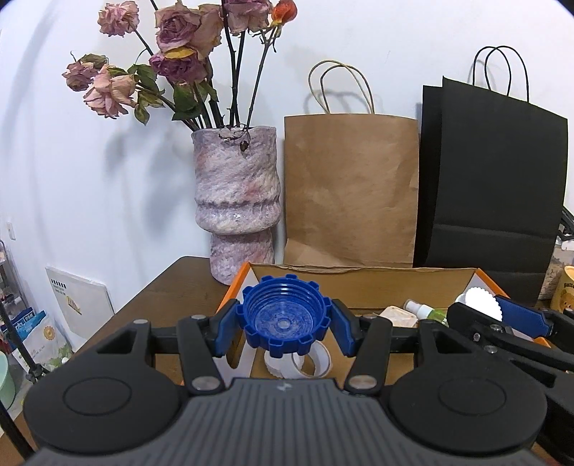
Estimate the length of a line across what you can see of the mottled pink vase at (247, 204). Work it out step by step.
Actual size: about 12.2 cm
Edges: (197, 207), (279, 203)
Size in pixels = sqrt((279 - 197)^2 + (207 - 203)^2) = 82 px
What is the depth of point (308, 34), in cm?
35.0
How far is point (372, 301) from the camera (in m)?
0.344
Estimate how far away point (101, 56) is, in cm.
28.9
